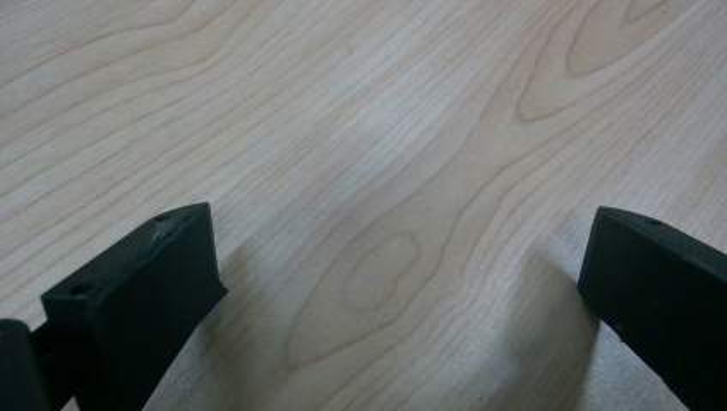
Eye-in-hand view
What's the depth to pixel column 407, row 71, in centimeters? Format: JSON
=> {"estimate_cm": 12.7}
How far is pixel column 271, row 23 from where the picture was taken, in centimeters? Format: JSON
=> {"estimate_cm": 13.7}
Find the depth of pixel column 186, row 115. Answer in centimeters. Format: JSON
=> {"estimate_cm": 11.9}
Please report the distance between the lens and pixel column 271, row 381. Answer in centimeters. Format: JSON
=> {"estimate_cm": 8.7}
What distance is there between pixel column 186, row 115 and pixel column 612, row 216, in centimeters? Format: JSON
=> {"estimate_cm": 12.0}
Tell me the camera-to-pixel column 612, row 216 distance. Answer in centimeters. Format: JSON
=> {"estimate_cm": 7.6}
